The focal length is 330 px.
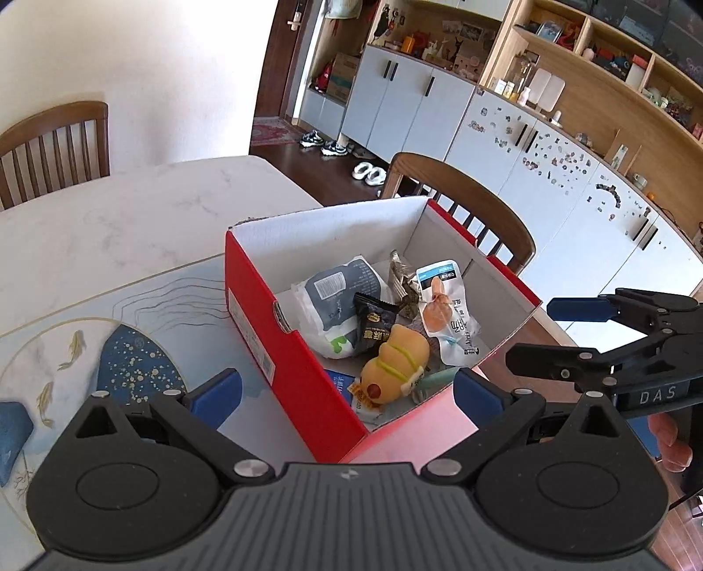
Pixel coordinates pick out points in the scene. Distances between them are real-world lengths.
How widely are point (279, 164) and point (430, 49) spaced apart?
1444 mm

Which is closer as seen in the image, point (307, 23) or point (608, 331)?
point (608, 331)

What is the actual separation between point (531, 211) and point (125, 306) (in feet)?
6.127

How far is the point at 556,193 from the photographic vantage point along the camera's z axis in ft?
4.742

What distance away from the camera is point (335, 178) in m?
2.316

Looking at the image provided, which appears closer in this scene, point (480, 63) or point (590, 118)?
point (590, 118)

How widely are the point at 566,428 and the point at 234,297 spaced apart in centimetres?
29.6

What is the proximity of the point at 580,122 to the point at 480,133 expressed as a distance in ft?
2.154

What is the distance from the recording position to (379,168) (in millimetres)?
2339

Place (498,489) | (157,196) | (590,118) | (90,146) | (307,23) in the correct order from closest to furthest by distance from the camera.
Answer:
(498,489), (157,196), (90,146), (590,118), (307,23)

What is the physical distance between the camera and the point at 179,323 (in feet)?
1.052

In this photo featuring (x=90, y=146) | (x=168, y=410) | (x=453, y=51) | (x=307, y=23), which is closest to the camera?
(x=168, y=410)

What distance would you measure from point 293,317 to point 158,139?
3.582 feet

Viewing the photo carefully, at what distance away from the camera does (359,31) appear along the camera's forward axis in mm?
2145

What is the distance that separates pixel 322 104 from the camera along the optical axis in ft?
8.389

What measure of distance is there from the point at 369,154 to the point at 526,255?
2092 mm

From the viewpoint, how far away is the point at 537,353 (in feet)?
0.507

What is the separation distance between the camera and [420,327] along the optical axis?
32.8cm

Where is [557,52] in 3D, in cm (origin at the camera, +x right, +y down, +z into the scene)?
(120.0, -138.5, 121.5)

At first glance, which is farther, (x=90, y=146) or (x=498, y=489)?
(x=90, y=146)

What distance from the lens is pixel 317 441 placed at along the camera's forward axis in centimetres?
24.8

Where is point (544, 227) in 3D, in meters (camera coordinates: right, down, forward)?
(1.082, -0.362, 1.566)

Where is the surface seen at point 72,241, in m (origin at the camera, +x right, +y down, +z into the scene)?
(-0.393, -0.073, 0.342)
